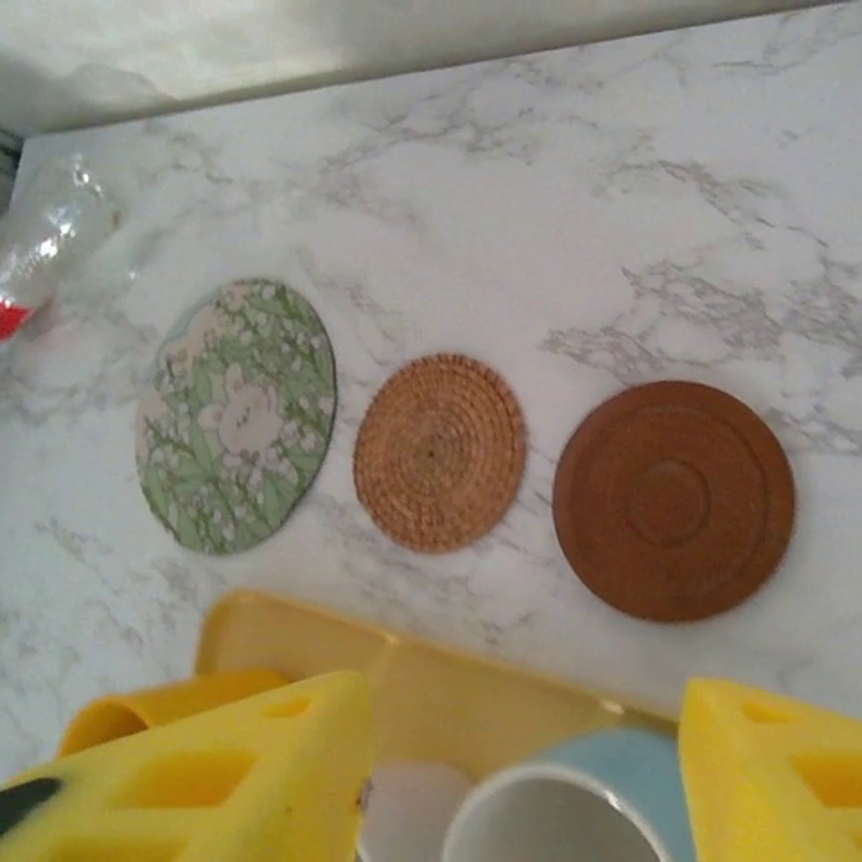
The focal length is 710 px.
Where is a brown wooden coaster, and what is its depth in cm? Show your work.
Position in the image: (672, 480)
Endpoints: (554, 501), (794, 501)
Size in the image = 794 − 554 = 240 px
Real size ≈ 10.9 cm
Distance = focal length × real size ÷ size in the image = 710 × 10.9 ÷ 240 = 32.2 cm
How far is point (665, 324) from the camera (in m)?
0.339
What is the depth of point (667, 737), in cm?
29.6
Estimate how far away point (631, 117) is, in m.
0.364
